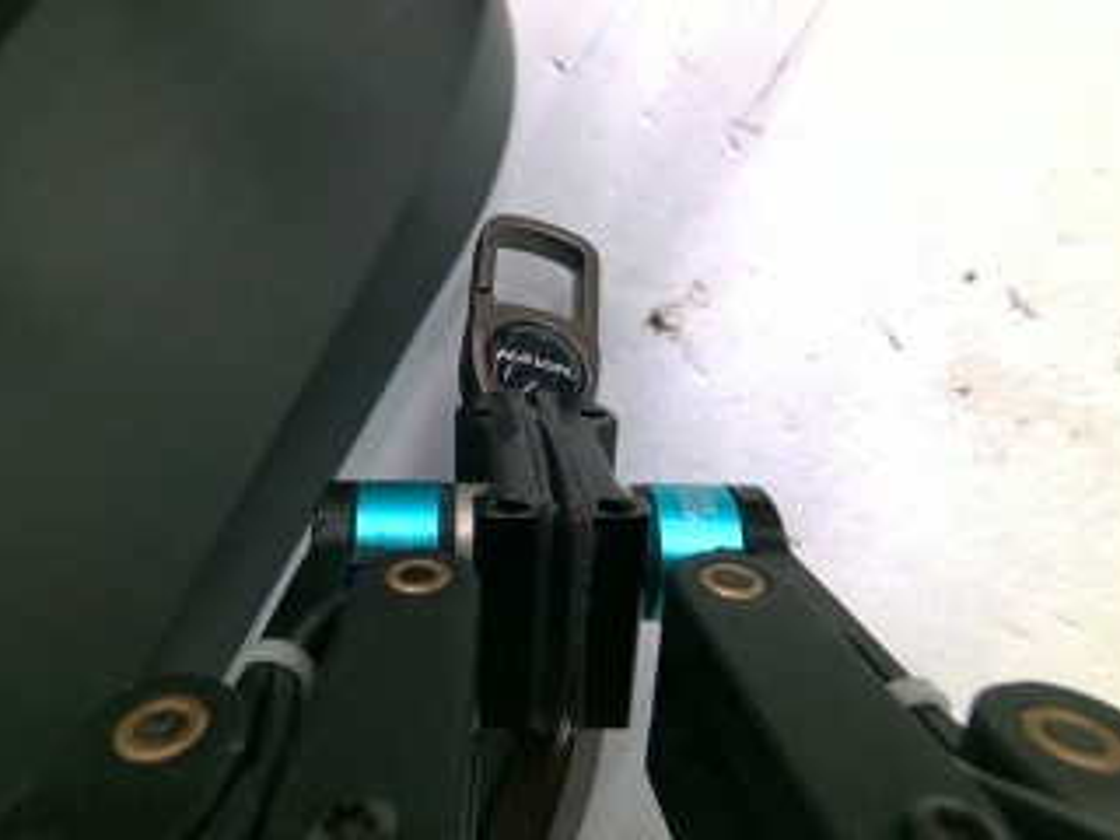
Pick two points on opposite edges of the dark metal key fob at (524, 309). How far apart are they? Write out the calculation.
Real span ≈ 2.0 cm
Edge pixels: (470, 309), (596, 309)
Span in the image = 596 − 470 = 126 px
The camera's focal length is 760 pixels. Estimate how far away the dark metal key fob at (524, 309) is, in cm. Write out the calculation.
Distance from the camera = focal length × real span ÷ span in the image = 760 × 2.0 ÷ 126 = 12.1 cm
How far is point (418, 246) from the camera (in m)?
0.130
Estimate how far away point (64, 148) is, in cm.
17.4
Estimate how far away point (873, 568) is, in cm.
12.6
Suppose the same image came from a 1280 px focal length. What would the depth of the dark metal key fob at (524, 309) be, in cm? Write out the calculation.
Distance from the camera = focal length × real span ÷ span in the image = 1280 × 2.0 ÷ 126 = 20.3 cm
